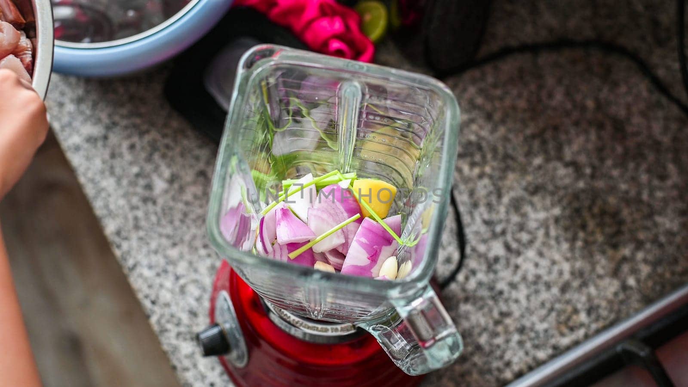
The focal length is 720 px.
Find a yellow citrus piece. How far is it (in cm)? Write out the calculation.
Location: (375, 195)
Edges: (355, 179), (390, 207)
Span in pixels = √((390 - 355)² + (207 - 179)²) = 45 px
Actual span ≈ 3.3 cm
Depth = focal length × actual span / span in pixels = 720 × 3.3 / 45 = 52.8 cm
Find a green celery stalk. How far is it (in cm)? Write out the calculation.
Location: (297, 191)
Edges: (261, 211), (336, 169)
Span in pixels = √((336 - 261)² + (211 - 169)²) = 86 px
Actual span ≈ 6.5 cm
Depth = focal length × actual span / span in pixels = 720 × 6.5 / 86 = 54.4 cm
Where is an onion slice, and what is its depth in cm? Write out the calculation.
Location: (369, 250)
Edges: (354, 274), (382, 227)
Span in pixels = √((382 - 354)² + (274 - 227)²) = 55 px
Actual span ≈ 4.0 cm
Depth = focal length × actual span / span in pixels = 720 × 4.0 / 55 = 52.4 cm
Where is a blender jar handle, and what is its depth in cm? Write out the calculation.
Location: (418, 335)
Edges: (360, 325), (462, 348)
Span in pixels = √((462 - 360)² + (348 - 325)²) = 105 px
Actual span ≈ 6.5 cm
Depth = focal length × actual span / span in pixels = 720 × 6.5 / 105 = 44.6 cm
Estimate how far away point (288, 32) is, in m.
0.743
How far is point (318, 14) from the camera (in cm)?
73.1
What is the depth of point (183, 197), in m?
0.766
